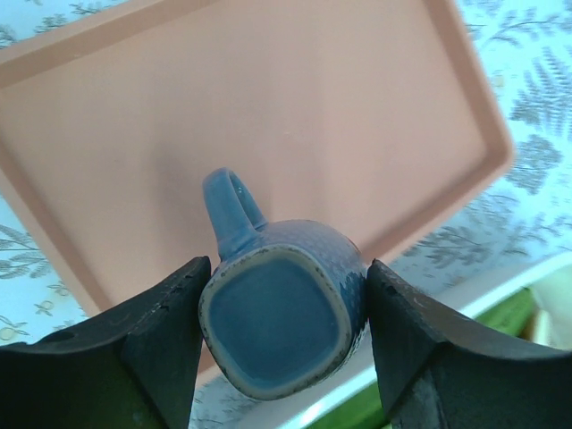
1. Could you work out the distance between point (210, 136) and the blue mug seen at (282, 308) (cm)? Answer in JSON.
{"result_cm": 18.2}
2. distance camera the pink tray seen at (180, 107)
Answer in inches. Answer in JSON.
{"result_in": 10.2}
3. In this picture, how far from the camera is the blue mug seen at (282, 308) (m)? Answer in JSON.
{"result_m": 0.109}
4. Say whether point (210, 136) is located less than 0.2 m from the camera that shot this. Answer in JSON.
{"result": false}
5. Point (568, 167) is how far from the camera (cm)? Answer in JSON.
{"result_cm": 38.1}
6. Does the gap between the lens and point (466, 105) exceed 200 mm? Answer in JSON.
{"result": true}
